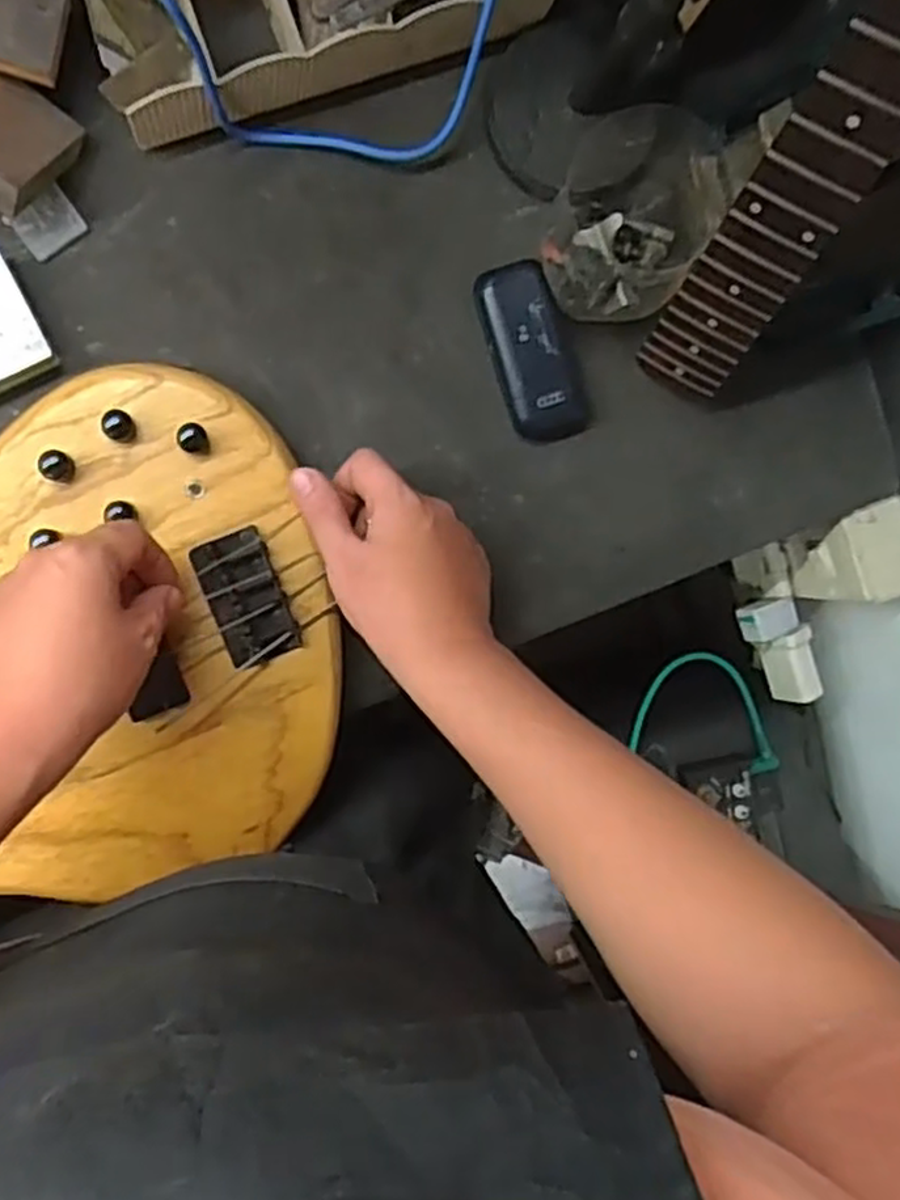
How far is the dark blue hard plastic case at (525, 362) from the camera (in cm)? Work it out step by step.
Opposite edges: (505, 264), (561, 440)
Real size ≈ 12.0 cm
Apparent size = √((561 - 505)² + (440 - 264)²) = 185 px
Focal length ≈ 910 px
Depth = focal length × real size / apparent size = 910 × 12.0 / 185 = 59.0 cm
